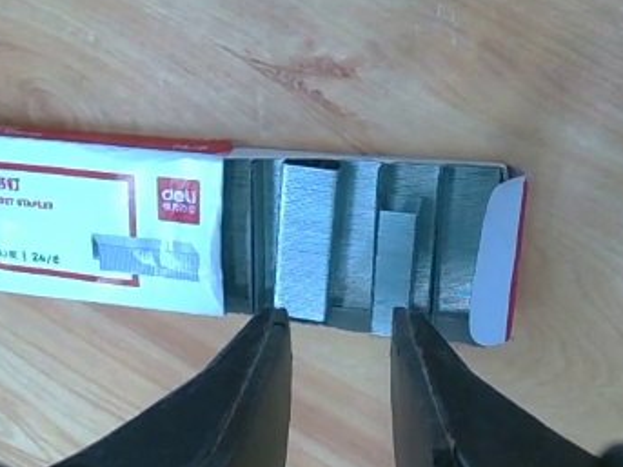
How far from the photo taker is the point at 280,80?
0.171 meters

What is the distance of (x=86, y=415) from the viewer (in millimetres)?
213

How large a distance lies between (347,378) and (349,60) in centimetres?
7.7

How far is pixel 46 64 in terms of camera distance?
0.182m

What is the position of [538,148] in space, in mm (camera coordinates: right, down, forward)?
(48, -18, 163)

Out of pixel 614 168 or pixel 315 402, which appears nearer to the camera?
pixel 614 168

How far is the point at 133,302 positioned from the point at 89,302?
0.011 metres

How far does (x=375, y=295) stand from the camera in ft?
0.569

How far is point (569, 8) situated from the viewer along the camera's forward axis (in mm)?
153

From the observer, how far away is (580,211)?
0.542ft

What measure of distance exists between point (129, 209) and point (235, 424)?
0.313 feet

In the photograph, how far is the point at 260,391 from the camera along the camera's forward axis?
104 mm

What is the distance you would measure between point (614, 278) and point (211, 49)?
0.102 metres

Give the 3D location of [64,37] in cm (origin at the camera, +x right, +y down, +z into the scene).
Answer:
(-5.6, -4.5, 17.9)

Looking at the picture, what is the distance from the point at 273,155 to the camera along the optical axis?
17.0 centimetres

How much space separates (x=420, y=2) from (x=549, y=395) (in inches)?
3.70

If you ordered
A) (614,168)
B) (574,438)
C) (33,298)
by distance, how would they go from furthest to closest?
1. (33,298)
2. (574,438)
3. (614,168)

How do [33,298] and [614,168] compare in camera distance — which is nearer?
[614,168]

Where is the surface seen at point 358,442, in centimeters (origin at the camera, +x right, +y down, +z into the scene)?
(1.2, 5.3, 19.7)

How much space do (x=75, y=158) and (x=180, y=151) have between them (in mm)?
25

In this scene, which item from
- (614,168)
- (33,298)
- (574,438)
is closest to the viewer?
(614,168)

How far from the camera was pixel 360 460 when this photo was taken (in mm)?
198

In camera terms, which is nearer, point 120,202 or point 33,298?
point 120,202
